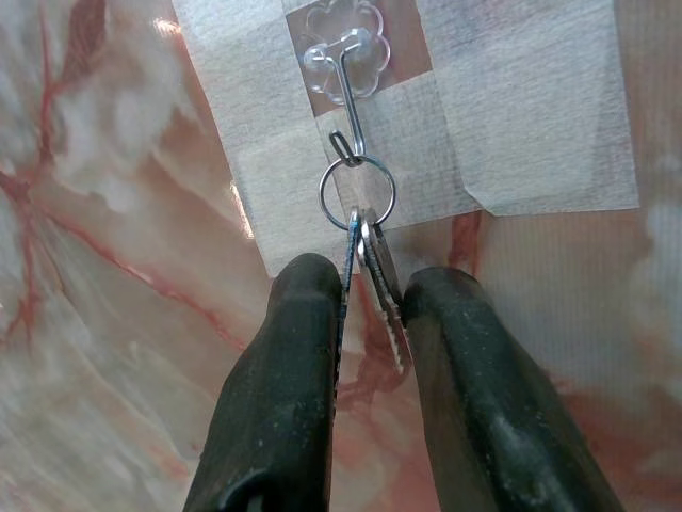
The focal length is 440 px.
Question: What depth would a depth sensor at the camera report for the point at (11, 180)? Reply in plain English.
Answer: The point at (11, 180) sits 18.9 centimeters from the camera.

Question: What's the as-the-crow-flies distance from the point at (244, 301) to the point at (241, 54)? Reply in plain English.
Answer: The 3D distance between the point at (244, 301) and the point at (241, 54) comes to 8.1 centimeters.

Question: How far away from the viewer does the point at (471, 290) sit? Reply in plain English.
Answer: Judging by eye, the point at (471, 290) is 9.6 centimeters from the camera.

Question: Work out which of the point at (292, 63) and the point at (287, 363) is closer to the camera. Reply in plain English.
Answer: The point at (292, 63) and the point at (287, 363) differ in depth, and the closer of them is the point at (287, 363).

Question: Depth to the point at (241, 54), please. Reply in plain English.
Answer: The range from the camera to the point at (241, 54) is 11.6 centimeters.

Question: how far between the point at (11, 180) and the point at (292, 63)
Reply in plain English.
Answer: As the crow flies, the point at (11, 180) to the point at (292, 63) is 15.6 centimeters.

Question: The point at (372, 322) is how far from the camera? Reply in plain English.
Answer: The point at (372, 322) has a depth from the camera of 13.2 centimeters.

